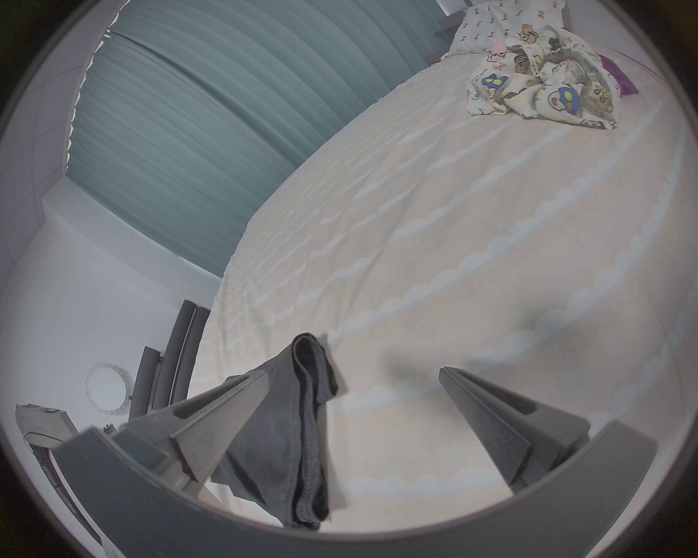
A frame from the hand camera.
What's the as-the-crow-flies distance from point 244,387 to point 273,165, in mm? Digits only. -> 1604
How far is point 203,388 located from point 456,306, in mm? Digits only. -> 689
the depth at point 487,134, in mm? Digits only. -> 188
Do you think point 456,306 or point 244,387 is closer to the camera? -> point 244,387
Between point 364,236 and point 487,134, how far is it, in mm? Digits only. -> 241
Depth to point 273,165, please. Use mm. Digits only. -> 1266
